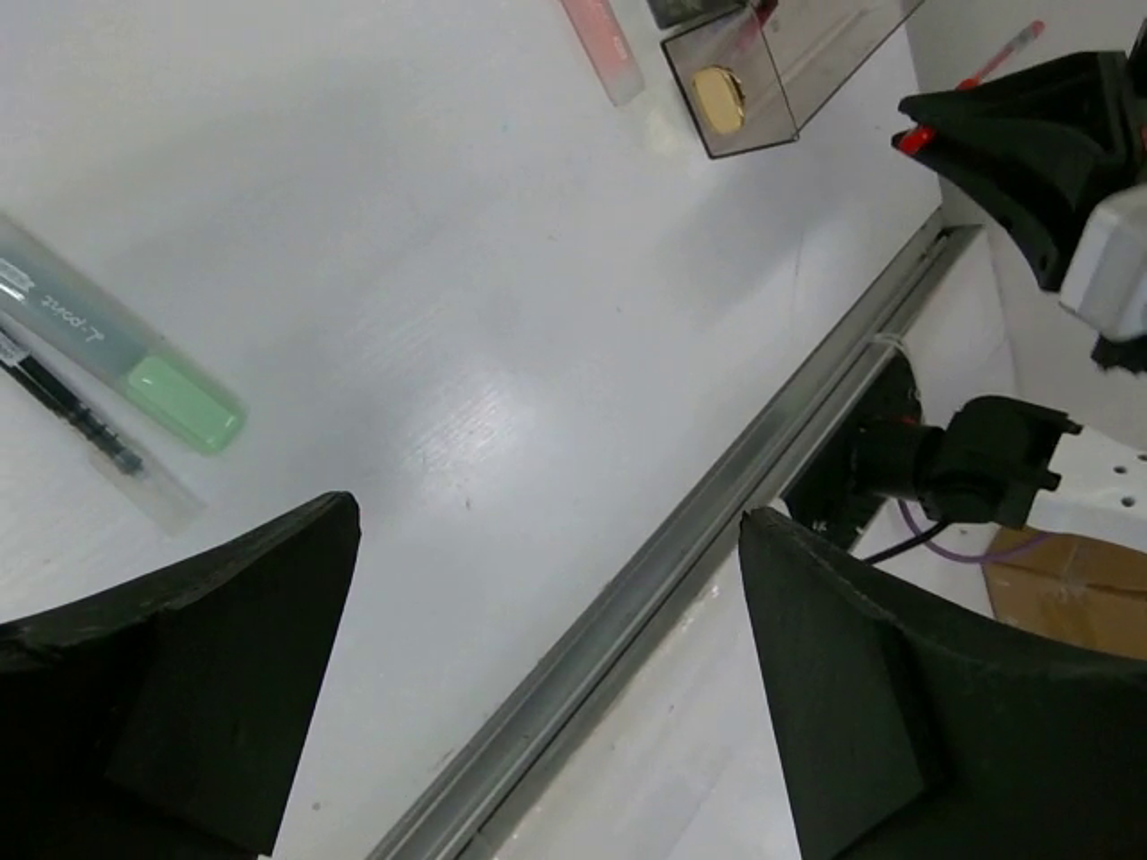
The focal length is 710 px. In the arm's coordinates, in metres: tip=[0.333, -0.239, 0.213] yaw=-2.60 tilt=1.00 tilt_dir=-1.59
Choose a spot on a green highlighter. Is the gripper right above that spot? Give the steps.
Green highlighter: at (126, 350)
Going straight down, the gripper lands at: (270, 441)
Error right in the image ≈ -0.052 m
Error up in the image ≈ 0.038 m
Image right, in the arm's axes = (cos(yaw), sin(yaw)) = (cos(-2.60), sin(-2.60)) = (-0.857, -0.516)
Image up, in the arm's axes = (-sin(yaw), cos(yaw)) = (0.516, -0.857)
Move = error right × image right + error up × image up = -0.052 × (-0.857, -0.516) + 0.038 × (0.516, -0.857) = (0.064, -0.006) m
Target = tip + move = (0.333, -0.239) + (0.064, -0.006) = (0.397, -0.245) m
Length of the move = √(0.064² + (-0.006)²) = 0.064 m
Lined up (within 0.02 m)? 0.064 ≥ 0.02, so no
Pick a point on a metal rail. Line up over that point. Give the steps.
Metal rail: at (719, 520)
Going straight down, the gripper lands at: (270, 441)
Error right in the image ≈ 0.306 m
Error up in the image ≈ -0.075 m
Image right, in the arm's axes = (cos(yaw), sin(yaw)) = (cos(-2.60), sin(-2.60)) = (-0.857, -0.516)
Image up, in the arm's axes = (-sin(yaw), cos(yaw)) = (0.516, -0.857)
Move = error right × image right + error up × image up = 0.306 × (-0.857, -0.516) + (-0.075) × (0.516, -0.857) = (-0.301, -0.094) m
Target = tip + move = (0.333, -0.239) + (-0.301, -0.094) = (0.032, -0.333) m
Length of the move = √((-0.301)² + (-0.094)²) = 0.315 m
Lined up before the move (within 0.02 m)? 0.315 ≥ 0.02, so no
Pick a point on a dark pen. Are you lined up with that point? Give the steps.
Dark pen: at (72, 407)
Going straight down, the gripper lands at: (270, 441)
Error right in the image ≈ -0.070 m
Error up in the image ≈ 0.018 m
Image right, in the arm's axes = (cos(yaw), sin(yaw)) = (cos(-2.60), sin(-2.60)) = (-0.857, -0.516)
Image up, in the arm's axes = (-sin(yaw), cos(yaw)) = (0.516, -0.857)
Move = error right × image right + error up × image up = -0.070 × (-0.857, -0.516) + 0.018 × (0.516, -0.857) = (0.069, 0.021) m
Target = tip + move = (0.333, -0.239) + (0.069, 0.021) = (0.402, -0.218) m
Length of the move = √(0.069² + 0.021²) = 0.072 m
Lined up (within 0.02 m)? 0.072 ≥ 0.02, so no
